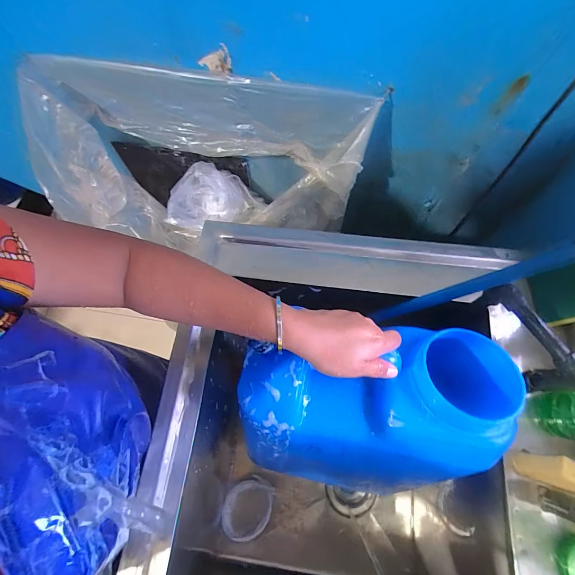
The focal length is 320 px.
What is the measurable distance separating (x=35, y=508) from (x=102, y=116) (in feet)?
2.268

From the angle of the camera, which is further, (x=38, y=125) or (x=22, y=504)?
(x=38, y=125)

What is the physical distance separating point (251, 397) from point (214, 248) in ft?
0.954

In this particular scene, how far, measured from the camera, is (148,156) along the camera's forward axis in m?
0.726

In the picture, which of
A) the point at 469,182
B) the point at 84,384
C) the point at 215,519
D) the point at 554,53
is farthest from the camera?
the point at 215,519

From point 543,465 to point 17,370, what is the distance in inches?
21.71

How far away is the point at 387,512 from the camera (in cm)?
71.5

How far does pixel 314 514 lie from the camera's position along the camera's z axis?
28.04 inches

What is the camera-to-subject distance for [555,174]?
0.549 m

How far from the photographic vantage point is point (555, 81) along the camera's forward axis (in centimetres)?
43.1

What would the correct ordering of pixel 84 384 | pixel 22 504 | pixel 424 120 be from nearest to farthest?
1. pixel 22 504
2. pixel 84 384
3. pixel 424 120

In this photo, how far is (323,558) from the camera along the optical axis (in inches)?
26.36

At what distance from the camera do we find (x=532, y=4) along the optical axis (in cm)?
35.8

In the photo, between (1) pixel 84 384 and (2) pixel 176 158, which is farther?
(2) pixel 176 158

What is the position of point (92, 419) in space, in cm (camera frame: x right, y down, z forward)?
(-17.0, 11.5, 27.6)

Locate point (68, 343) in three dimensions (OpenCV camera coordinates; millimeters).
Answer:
(-197, 50, 284)

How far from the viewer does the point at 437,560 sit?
2.188 feet

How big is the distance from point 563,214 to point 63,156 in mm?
943

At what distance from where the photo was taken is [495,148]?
21.71 inches

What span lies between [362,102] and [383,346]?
1.261ft

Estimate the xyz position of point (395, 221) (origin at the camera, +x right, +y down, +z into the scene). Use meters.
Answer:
(0.258, -0.158, 0.760)

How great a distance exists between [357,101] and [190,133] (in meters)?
0.339

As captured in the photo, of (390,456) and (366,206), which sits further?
(366,206)
